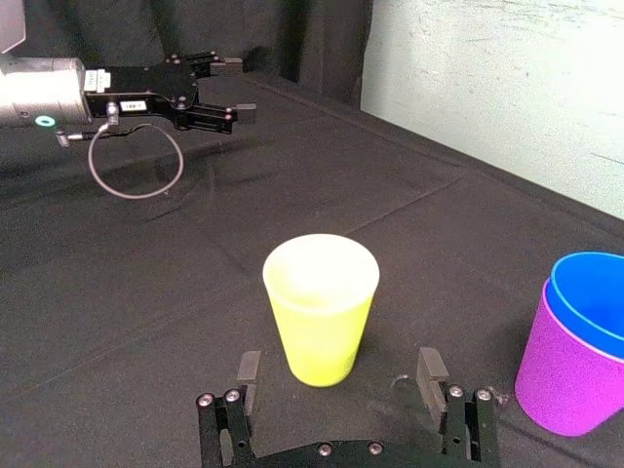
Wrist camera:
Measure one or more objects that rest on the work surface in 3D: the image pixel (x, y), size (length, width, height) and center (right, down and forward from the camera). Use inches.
- yellow cup: [321, 289], [2.4, 2.4, 3.3], [0.2, 2.1, 9.2] in

